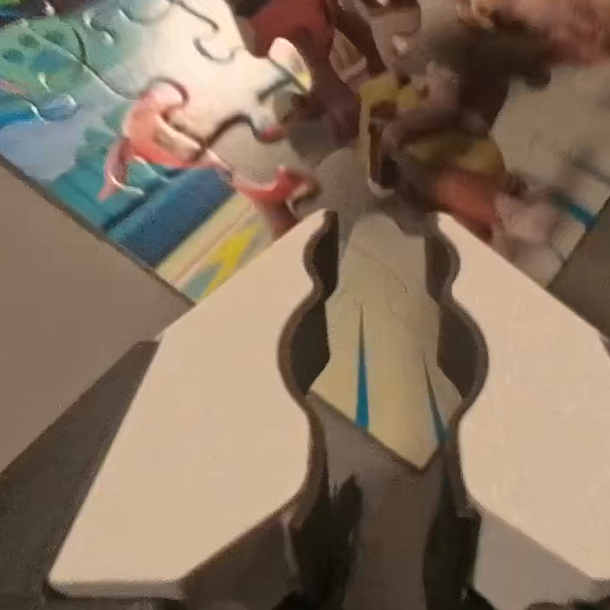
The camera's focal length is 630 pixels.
Operator: Quick check: how far is pixel column 387, row 110 from pixel column 286, row 154? I need it in centimeters. Digits only.
Robot: 4.2
Operator: Quick check: how far is pixel column 441, row 531 from pixel column 366, row 179? I need it in centimeters. Digits only.
Robot: 11.1
Operator: Quick check: how far is pixel column 514, row 99 from pixel column 313, row 342? I need it in centimeters. Digits only.
Robot: 16.9
